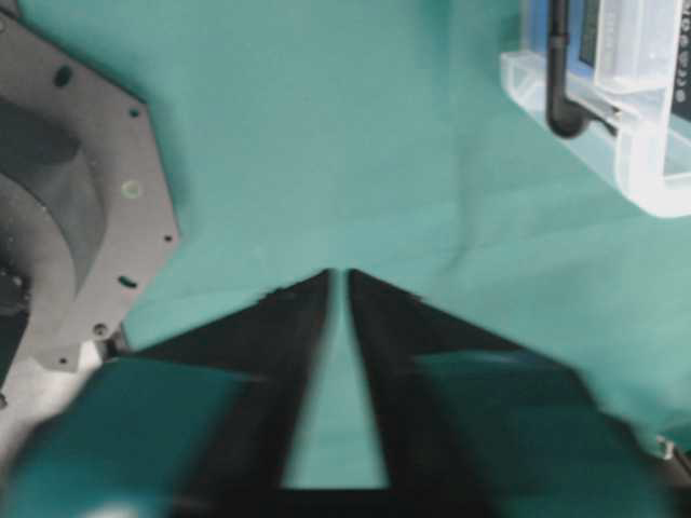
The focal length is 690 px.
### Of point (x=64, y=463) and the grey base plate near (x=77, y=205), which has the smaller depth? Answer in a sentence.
Of the grey base plate near (x=77, y=205) and point (x=64, y=463), the one nearer the lens is point (x=64, y=463).

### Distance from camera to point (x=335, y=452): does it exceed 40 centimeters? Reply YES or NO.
YES

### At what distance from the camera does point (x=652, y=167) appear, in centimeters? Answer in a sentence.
From the viewpoint of this photo, point (x=652, y=167) is 28.2 centimeters away.

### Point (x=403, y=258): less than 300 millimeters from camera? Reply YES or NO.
NO

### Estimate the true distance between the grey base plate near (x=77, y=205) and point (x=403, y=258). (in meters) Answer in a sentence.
A straight line from the grey base plate near (x=77, y=205) to point (x=403, y=258) would be 0.213 meters long.

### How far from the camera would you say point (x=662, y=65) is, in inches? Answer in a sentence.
Measured from the camera, point (x=662, y=65) is 10.2 inches away.

